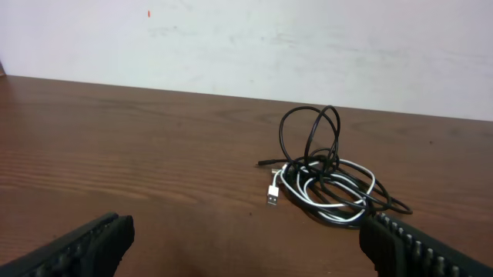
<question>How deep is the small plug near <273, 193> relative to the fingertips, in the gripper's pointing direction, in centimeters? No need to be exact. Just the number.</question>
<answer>19</answer>
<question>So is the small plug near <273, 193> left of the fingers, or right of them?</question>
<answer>right</answer>
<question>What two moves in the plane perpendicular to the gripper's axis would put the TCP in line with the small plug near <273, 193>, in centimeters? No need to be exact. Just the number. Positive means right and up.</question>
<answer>(3, -14)</answer>
